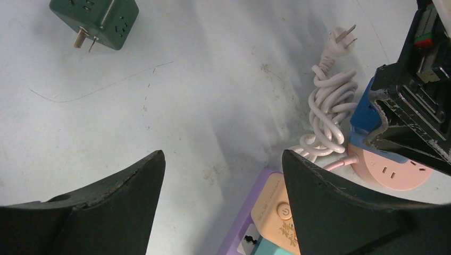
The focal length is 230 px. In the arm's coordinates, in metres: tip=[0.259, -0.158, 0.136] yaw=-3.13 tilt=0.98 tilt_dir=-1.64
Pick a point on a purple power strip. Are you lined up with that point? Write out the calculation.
Purple power strip: pixel (243, 220)
Spot straight below the gripper: (213, 152)
Error right in the picture ≈ 0.032 m
Error up in the picture ≈ -0.076 m
Picture right, in the arm's axes = (cos(yaw), sin(yaw)) = (cos(-3.13), sin(-3.13)) = (-1.000, -0.012)
Picture up, in the arm's axes = (-sin(yaw), cos(yaw)) = (0.012, -1.000)
Move = error right * picture right + error up * picture up = 0.032 * (-1.000, -0.012) + (-0.076) * (0.012, -1.000) = (-0.033, 0.076) m
Target = tip + move = (0.259, -0.158) + (-0.033, 0.076) = (0.226, -0.082) m
Length of the move = sqrt((-0.033)^2 + 0.076^2) = 0.083 m
Lined up (within 0.02 m)? 0.083 >= 0.02, so no
